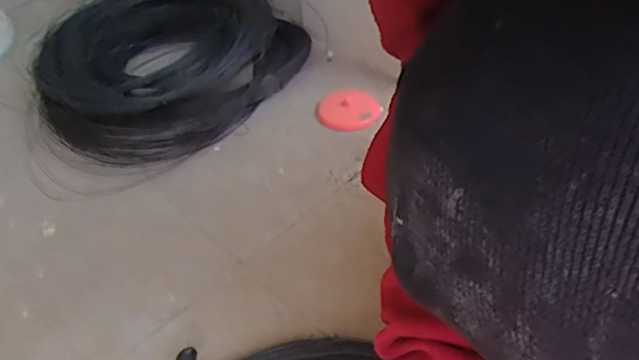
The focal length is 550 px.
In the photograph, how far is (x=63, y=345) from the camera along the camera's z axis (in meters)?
0.48

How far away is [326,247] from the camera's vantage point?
54.4cm

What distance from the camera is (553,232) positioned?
4.40 inches

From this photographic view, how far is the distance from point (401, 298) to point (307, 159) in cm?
34.5

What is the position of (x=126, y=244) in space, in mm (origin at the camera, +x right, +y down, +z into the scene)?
(-195, 65, 549)

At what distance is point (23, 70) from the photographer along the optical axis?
697 mm

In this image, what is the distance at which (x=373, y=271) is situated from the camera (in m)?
0.52

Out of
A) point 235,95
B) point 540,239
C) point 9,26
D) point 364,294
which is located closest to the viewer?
point 540,239

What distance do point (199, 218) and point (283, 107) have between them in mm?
201

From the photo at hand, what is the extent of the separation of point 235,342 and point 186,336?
0.05 metres

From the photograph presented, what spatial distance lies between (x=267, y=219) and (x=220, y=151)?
0.12m

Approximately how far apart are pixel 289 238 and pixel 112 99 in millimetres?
290

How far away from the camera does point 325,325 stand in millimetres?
485

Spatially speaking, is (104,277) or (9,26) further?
(9,26)

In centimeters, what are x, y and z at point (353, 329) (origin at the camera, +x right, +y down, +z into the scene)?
(3.0, 13.2, 48.2)

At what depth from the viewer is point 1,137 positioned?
2.242 ft

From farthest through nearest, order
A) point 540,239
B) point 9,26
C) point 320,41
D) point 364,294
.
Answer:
point 9,26 > point 320,41 > point 364,294 > point 540,239

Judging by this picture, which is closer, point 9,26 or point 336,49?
point 336,49

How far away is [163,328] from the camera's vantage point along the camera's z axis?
0.49 m

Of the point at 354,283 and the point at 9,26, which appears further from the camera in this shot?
the point at 9,26

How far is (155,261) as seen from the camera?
53.9 centimetres

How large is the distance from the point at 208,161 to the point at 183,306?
18.4 cm

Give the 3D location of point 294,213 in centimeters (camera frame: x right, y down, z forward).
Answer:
(-2.7, 3.5, 58.0)
